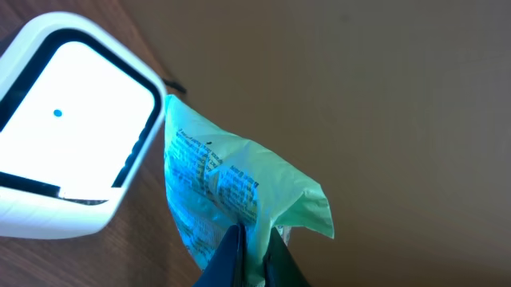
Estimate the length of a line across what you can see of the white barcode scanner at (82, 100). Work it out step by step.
Actual size ≈ 12.5 cm
Edges: (82, 17), (82, 234)
Size in pixels = 234 - 17 = 217 px
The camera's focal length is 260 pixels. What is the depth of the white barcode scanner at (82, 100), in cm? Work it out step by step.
Distance = focal length · actual size / size in pixels = 260 · 12.5 / 217 = 15.0 cm
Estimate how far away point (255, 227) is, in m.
0.081
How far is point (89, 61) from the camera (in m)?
0.141
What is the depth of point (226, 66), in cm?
28.1
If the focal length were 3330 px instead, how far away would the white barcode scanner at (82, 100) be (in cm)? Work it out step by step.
Distance = focal length · actual size / size in pixels = 3330 · 12.5 / 217 = 191.8 cm
